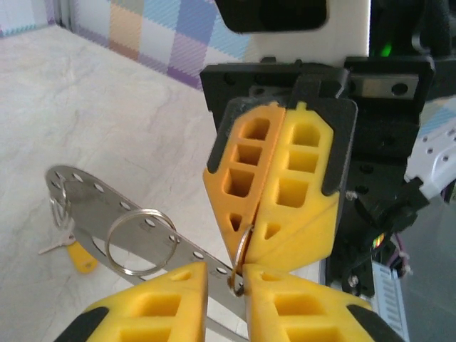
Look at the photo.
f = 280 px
To center on the keys at <82, 258>, the arm must translate left.
For the fingertips to be even with the keys at <82, 258>, the arm must advance 16 cm.
